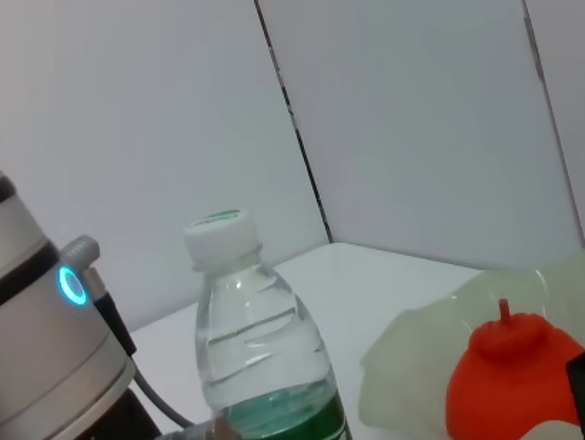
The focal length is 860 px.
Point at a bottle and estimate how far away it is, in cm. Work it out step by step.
Pixel: (267, 376)
Edge pixels: (202, 382), (323, 345)
Span in pixels = sqrt((323 - 202)^2 + (382 - 345)^2) = 127 px
True span: about 5.8 cm
Depth = focal length * true span / span in pixels = 860 * 5.8 / 127 = 39.3 cm
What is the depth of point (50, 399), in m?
0.289
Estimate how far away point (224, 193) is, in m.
0.923
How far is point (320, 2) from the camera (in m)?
0.821
